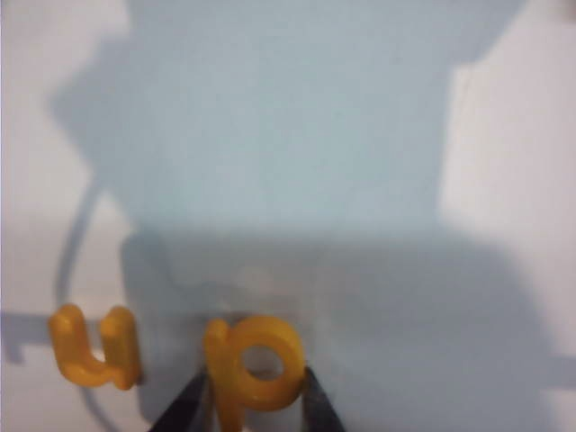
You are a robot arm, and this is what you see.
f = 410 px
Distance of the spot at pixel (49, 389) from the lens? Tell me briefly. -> Roughly 12.3 cm.
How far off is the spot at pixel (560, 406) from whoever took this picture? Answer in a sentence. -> I'd say 10.5 cm.
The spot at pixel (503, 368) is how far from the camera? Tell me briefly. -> Maybe 10.4 cm.
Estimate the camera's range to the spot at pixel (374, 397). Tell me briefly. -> 11.1 cm or so.
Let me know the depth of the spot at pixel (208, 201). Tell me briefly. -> 9.8 cm or so.
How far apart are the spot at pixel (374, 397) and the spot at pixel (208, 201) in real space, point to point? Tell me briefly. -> About 6.9 cm apart.
